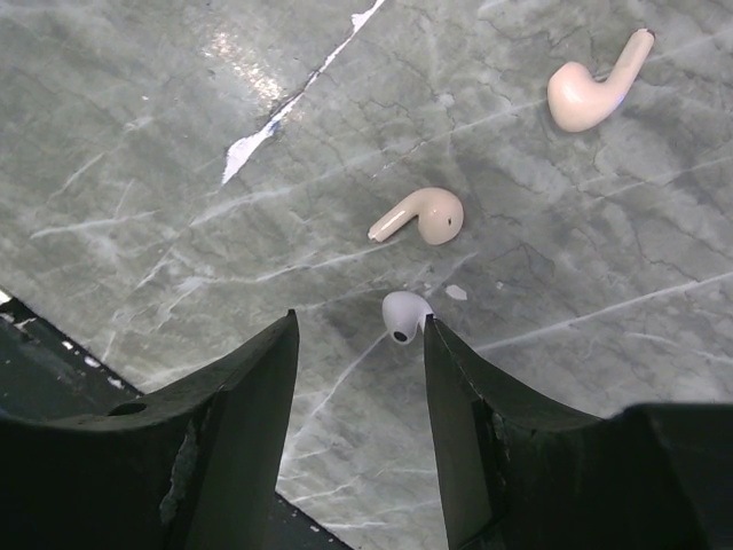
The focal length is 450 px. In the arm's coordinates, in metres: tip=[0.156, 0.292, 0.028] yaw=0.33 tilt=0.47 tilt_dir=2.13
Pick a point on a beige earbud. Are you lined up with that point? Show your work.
Beige earbud: at (436, 206)
Where the gripper would land: (366, 301)
Error right in the image ≈ 0.023 m
Error up in the image ≈ 0.040 m
Image right, in the arm's axes = (cos(yaw), sin(yaw)) = (cos(0.33), sin(0.33)) = (0.946, 0.324)
Image up, in the arm's axes = (-sin(yaw), cos(yaw)) = (-0.324, 0.946)
Move = error right · image right + error up · image up = 0.023 · (0.946, 0.324) + 0.040 · (-0.324, 0.946) = (0.009, 0.045) m
Target = tip + move = (0.156, 0.292) + (0.009, 0.045) = (0.165, 0.337) m
Distance to move = √(0.009² + 0.045²) = 0.046 m
Lined up (within 0.02 m)? 0.046 ≥ 0.02, so no
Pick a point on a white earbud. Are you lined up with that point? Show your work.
White earbud: at (406, 309)
Where the gripper would land: (366, 301)
Error right in the image ≈ 0.015 m
Error up in the image ≈ 0.003 m
Image right, in the arm's axes = (cos(yaw), sin(yaw)) = (cos(0.33), sin(0.33)) = (0.946, 0.324)
Image up, in the arm's axes = (-sin(yaw), cos(yaw)) = (-0.324, 0.946)
Move = error right · image right + error up · image up = 0.015 · (0.946, 0.324) + 0.003 · (-0.324, 0.946) = (0.013, 0.008) m
Target = tip + move = (0.156, 0.292) + (0.013, 0.008) = (0.169, 0.300) m
Distance to move = √(0.013² + 0.008²) = 0.015 m
Lined up (within 0.02 m)? 0.015 < 0.02, so yes
